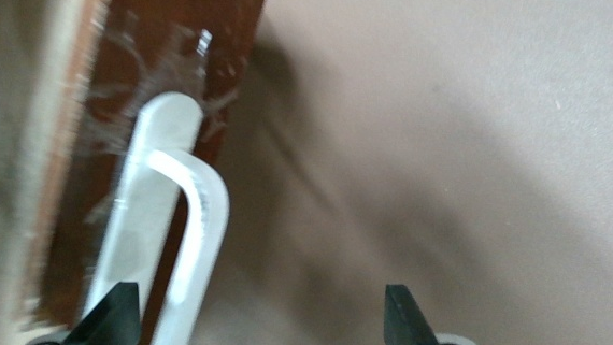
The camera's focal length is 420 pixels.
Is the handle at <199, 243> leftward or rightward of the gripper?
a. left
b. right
a
